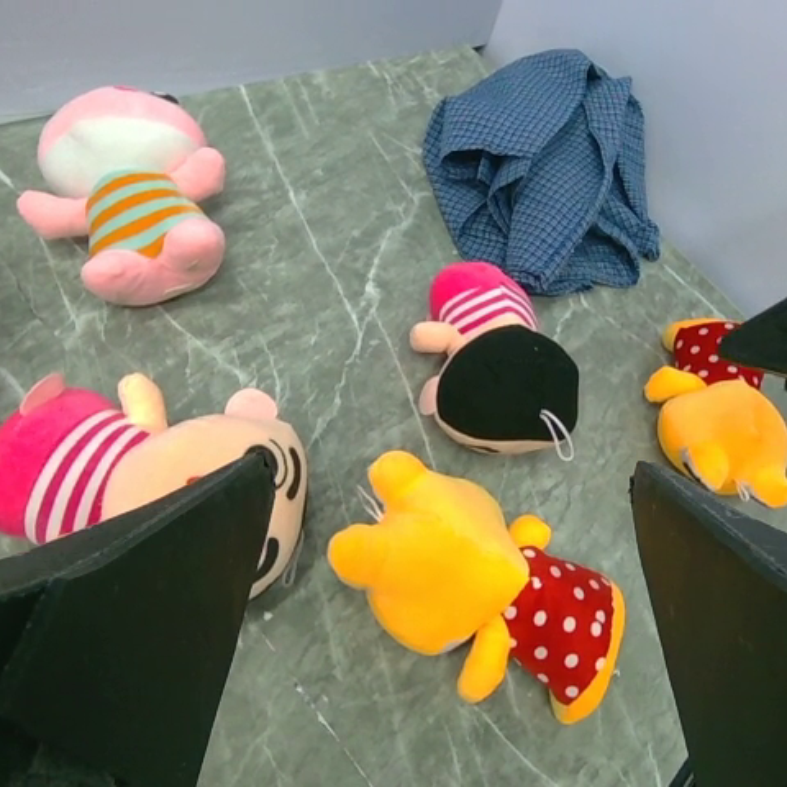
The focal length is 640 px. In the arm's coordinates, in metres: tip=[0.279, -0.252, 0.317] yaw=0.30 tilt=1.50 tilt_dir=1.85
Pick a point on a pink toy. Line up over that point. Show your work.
Pink toy: pixel (127, 163)
Going straight down, the gripper lands at: (299, 698)
Gap right in the image ≈ -0.185 m
Gap up in the image ≈ 0.321 m
Image right, in the arm's axes = (cos(yaw), sin(yaw)) = (cos(0.30), sin(0.30)) = (0.955, 0.296)
Image up, in the arm's axes = (-sin(yaw), cos(yaw)) = (-0.296, 0.955)
Move = gap right * image right + gap up * image up = -0.185 * (0.955, 0.296) + 0.321 * (-0.296, 0.955) = (-0.272, 0.252) m
Target = tip + move = (0.279, -0.252) + (-0.272, 0.252) = (0.007, 0.000) m
Length of the move = sqrt((-0.272)^2 + 0.252^2) = 0.371 m
Already lined up (within 0.02 m)? 0.371 >= 0.02, so no
